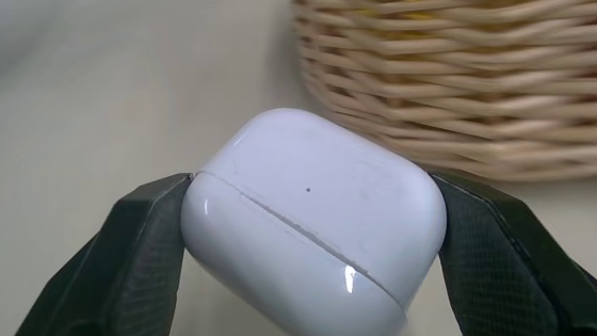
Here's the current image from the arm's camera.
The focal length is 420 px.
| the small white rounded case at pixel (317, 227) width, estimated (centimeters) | 5 |
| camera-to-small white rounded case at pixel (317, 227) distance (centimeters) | 8 |
